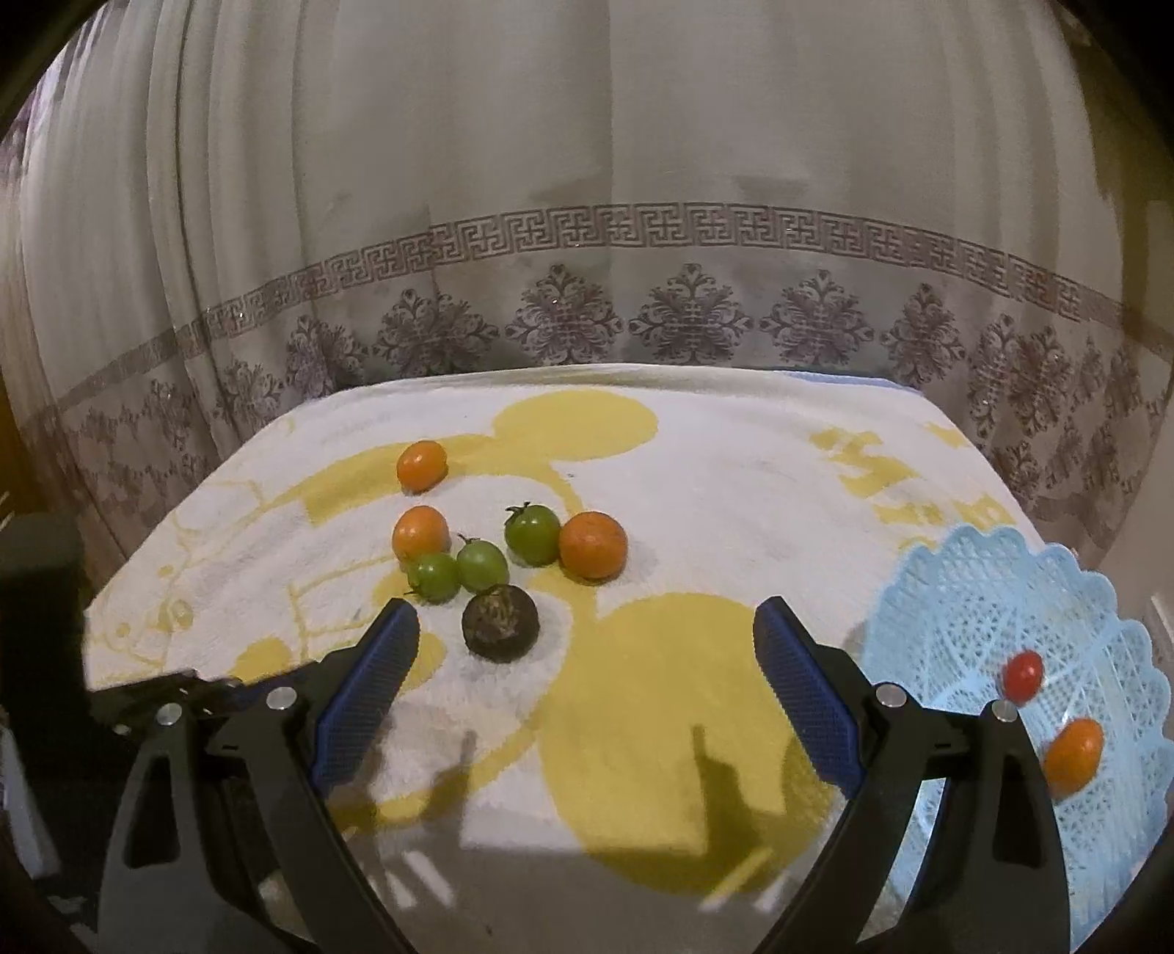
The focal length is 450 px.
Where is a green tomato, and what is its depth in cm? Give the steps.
Position in the image: (480, 564)
Opposite edges: (457, 570), (506, 559)
Size in the image = sqrt((506 - 457)^2 + (570 - 559)^2) = 50 px
Physical size: about 2.9 cm
Depth = focal length * physical size / size in the image = 450 * 2.9 / 50 = 26.1 cm
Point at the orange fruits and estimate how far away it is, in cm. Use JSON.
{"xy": [593, 544], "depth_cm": 24.3}
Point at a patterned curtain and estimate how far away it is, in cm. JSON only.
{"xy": [587, 220], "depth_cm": 44.3}
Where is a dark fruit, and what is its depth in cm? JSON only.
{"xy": [500, 625], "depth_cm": 20.9}
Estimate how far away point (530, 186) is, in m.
0.419
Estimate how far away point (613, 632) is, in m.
0.224
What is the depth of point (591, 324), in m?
0.525
